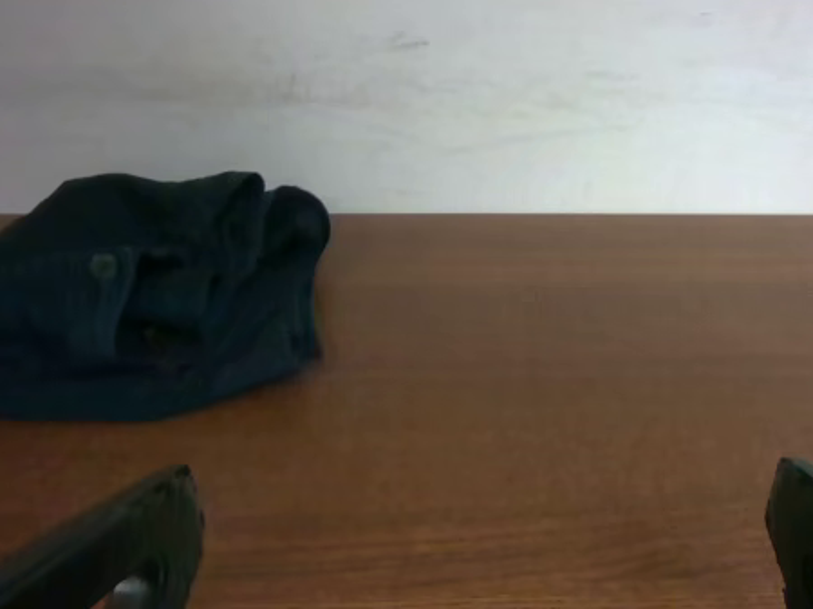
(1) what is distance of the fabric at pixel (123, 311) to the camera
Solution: 36.0 centimetres.
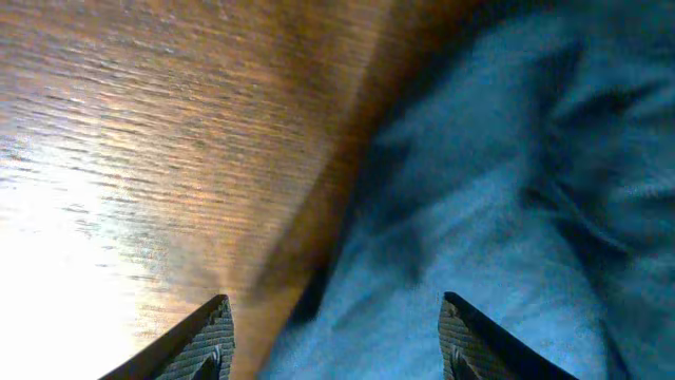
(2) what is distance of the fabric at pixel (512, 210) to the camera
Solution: 9.6 centimetres.
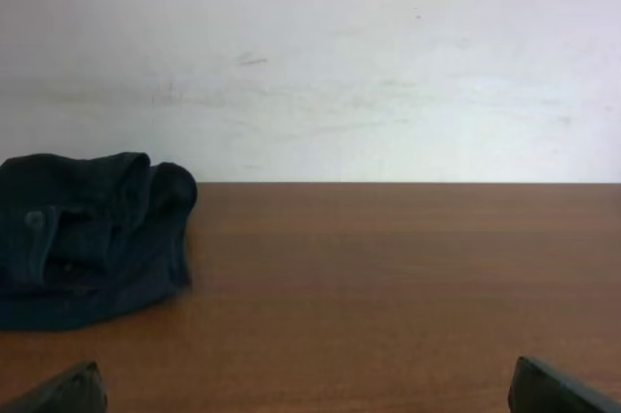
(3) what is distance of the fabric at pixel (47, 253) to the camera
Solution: 34.0 centimetres.
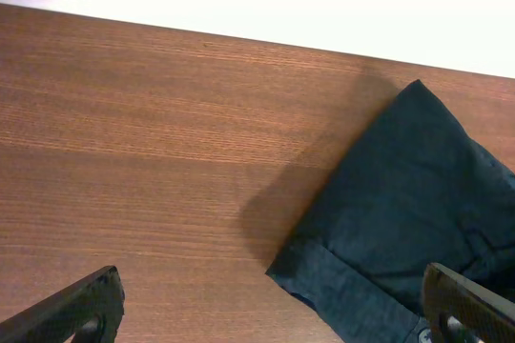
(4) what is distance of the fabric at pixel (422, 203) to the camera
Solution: 36.1 centimetres.
